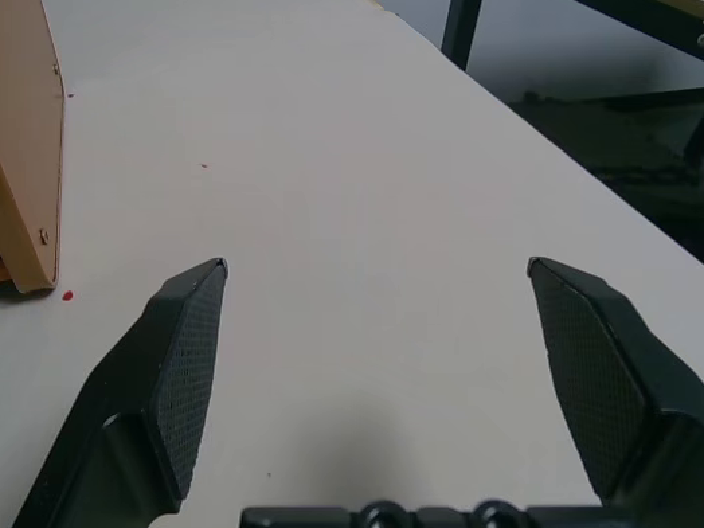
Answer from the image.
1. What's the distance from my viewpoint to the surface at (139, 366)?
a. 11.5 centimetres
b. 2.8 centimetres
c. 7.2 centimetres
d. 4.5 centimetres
c
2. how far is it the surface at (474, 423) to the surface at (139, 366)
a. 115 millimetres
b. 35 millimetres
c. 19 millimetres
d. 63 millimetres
a
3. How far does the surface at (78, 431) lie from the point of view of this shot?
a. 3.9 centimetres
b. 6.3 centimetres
b
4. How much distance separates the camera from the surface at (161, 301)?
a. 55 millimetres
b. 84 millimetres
b
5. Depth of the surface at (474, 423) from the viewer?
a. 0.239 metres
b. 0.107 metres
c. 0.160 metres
c
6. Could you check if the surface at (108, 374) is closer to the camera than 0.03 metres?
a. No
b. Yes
a
